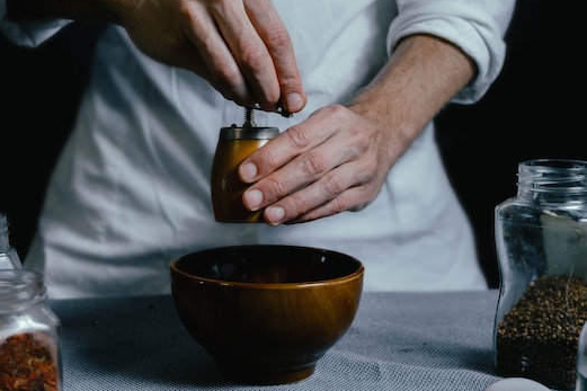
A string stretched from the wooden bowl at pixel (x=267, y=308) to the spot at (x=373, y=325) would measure 7.5 inches.
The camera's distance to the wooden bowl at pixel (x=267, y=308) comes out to 31.1 inches.
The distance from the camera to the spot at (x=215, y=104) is 42.7 inches.
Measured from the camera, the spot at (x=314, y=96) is 42.8 inches away.
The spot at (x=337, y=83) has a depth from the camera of 43.0 inches.
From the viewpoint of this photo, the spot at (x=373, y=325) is 37.7 inches away.
